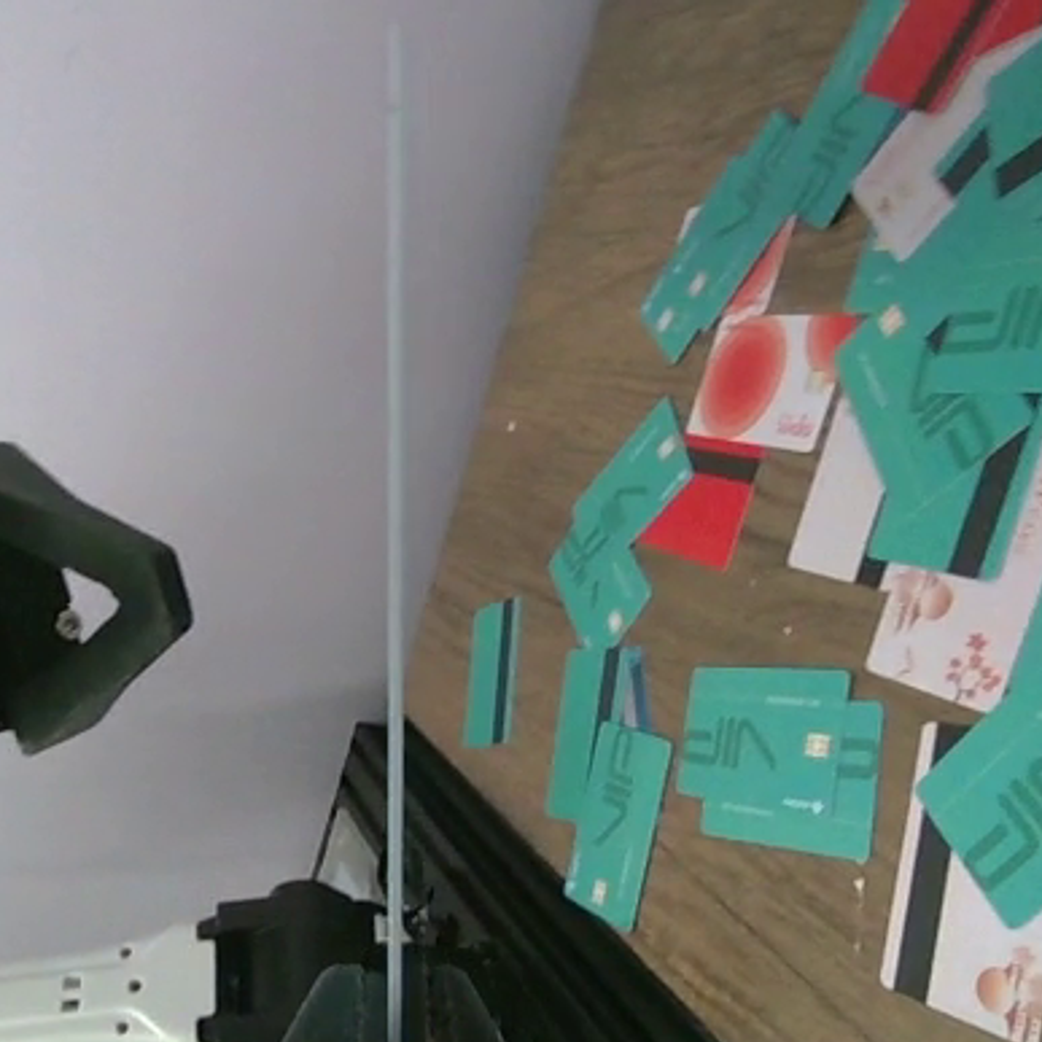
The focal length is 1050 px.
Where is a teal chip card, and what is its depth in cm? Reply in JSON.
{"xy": [631, 760], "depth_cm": 47.6}
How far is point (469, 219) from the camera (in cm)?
72.6
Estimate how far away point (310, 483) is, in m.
0.75
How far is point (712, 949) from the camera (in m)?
0.41
